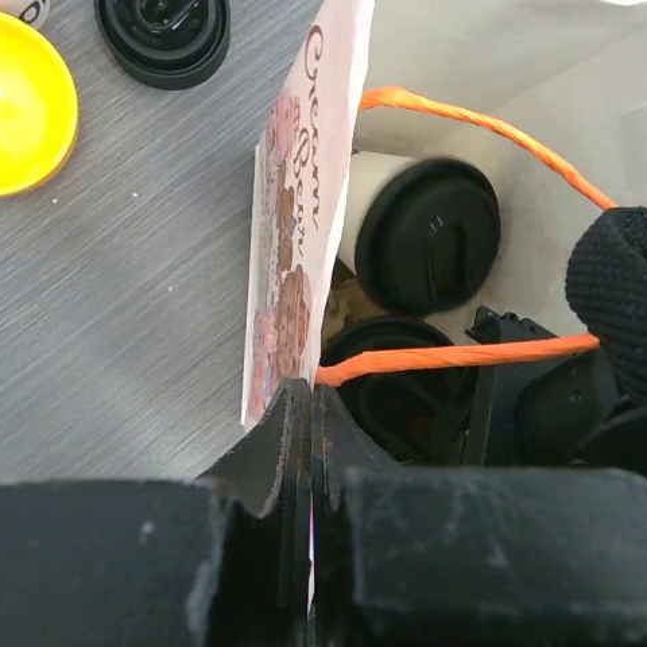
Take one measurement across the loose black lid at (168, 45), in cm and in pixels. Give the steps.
Actual size ≈ 8.1 cm
Edges: (107, 45), (228, 45)
Size in the image = 228 - 107 = 121 px
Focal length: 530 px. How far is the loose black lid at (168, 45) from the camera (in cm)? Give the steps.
Depth = focal length × actual size / size in the image = 530 × 8.1 / 121 = 35.5 cm
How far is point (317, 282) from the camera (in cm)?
14.4
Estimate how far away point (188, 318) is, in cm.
39.7
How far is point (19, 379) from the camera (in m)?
0.378
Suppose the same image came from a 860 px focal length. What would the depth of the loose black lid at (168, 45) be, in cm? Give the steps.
Depth = focal length × actual size / size in the image = 860 × 8.1 / 121 = 57.6 cm
